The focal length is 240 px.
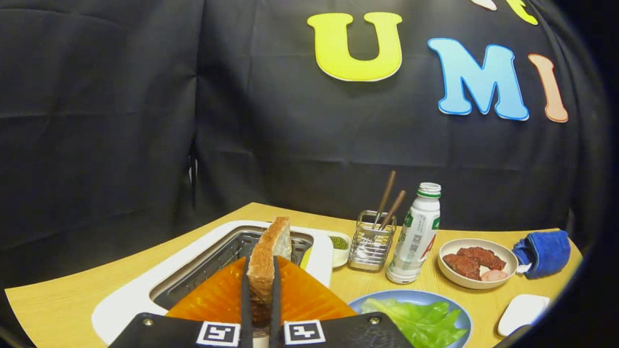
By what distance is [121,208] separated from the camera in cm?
53.7

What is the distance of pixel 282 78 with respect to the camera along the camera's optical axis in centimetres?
69.3

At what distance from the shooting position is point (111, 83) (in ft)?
1.425

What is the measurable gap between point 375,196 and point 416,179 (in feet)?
0.461

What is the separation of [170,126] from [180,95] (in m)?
0.135

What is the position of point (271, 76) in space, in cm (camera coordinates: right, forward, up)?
(-11.3, 69.7, 36.6)

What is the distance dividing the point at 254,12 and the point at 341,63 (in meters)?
0.432

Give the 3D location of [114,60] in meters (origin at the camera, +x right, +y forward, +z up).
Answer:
(-0.543, 0.419, 0.380)

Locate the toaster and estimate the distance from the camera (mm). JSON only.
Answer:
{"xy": [137, 291], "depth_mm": 99}

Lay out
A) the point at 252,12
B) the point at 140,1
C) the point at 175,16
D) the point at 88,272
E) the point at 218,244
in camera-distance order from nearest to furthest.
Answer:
the point at 218,244, the point at 88,272, the point at 140,1, the point at 175,16, the point at 252,12

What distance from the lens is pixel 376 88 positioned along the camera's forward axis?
644mm

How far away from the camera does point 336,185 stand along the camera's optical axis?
0.712 m

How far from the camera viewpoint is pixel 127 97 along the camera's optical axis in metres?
0.501

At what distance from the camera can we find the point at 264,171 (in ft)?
2.501

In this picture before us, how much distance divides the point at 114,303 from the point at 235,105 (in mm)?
766

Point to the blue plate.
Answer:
[456, 346]

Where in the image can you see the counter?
(53,317)

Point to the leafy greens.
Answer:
(422, 322)

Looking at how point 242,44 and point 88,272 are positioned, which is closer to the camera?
point 88,272

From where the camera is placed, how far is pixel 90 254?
42.6 centimetres

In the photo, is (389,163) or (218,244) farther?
(389,163)
